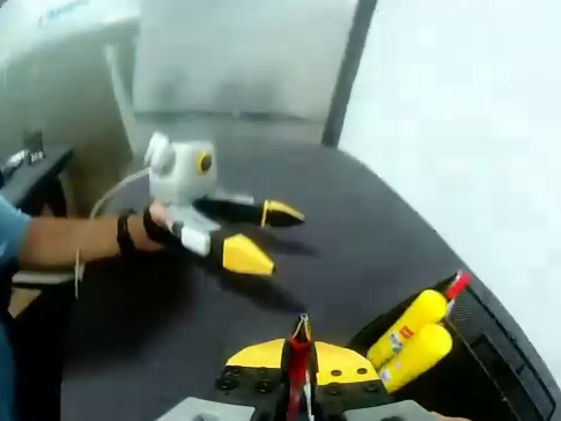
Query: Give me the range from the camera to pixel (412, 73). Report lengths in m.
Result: About 0.511 m.
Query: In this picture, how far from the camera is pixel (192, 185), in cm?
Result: About 25.1 cm.
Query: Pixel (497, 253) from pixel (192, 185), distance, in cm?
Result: About 52.6 cm.
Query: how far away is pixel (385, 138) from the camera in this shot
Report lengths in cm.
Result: About 64.3 cm.
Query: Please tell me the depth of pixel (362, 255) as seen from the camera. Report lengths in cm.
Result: About 37.4 cm.
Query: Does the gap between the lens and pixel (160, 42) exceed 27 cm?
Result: Yes.
